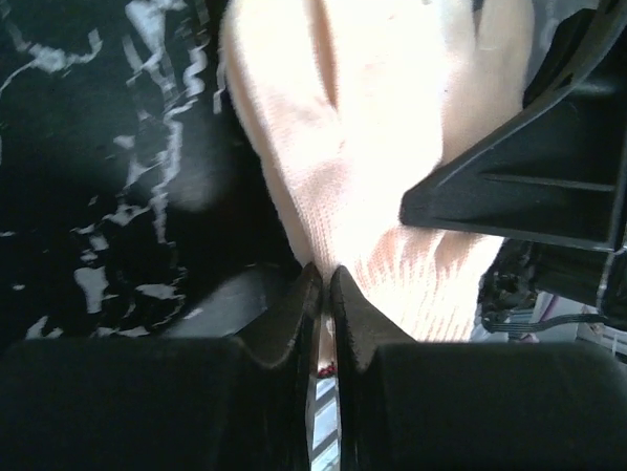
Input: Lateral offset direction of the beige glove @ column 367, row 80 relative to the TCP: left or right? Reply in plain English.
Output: Right, I think.
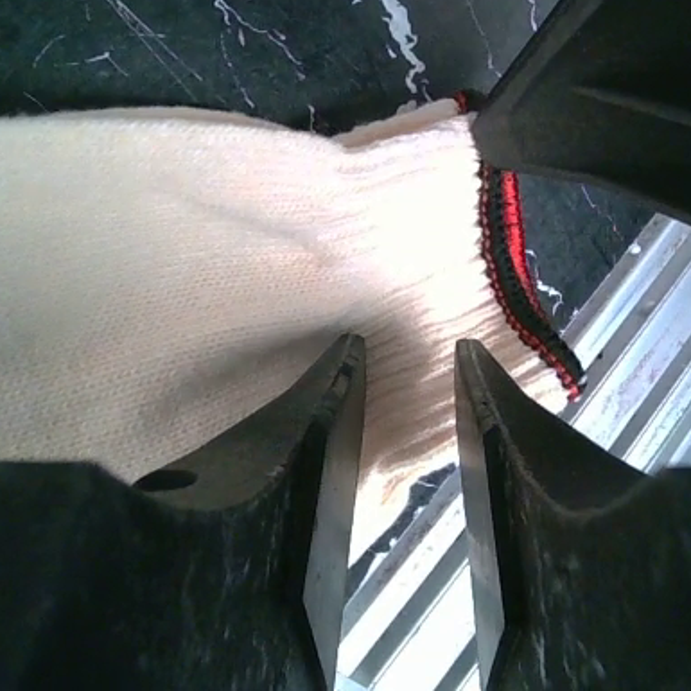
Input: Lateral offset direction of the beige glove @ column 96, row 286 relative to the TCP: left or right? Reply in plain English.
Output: Left, I think.
